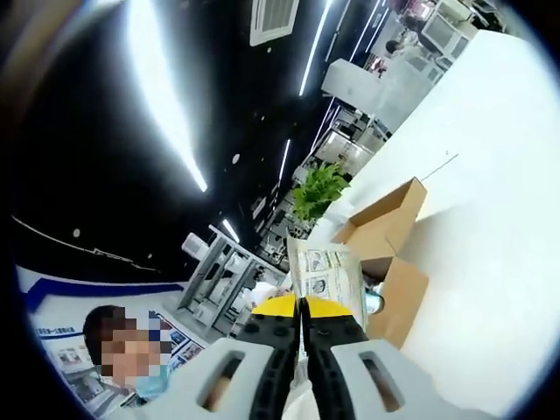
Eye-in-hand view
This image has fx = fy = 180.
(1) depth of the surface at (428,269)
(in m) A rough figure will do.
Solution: 0.3 m.
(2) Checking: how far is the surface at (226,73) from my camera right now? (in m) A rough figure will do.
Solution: 1.6 m.
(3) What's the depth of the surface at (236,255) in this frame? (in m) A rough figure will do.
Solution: 2.5 m.
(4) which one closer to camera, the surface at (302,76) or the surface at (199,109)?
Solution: The surface at (199,109).
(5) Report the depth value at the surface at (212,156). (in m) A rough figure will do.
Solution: 2.5 m.
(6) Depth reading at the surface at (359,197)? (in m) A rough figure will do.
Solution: 1.1 m.
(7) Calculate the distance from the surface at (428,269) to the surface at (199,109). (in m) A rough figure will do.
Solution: 2.4 m.
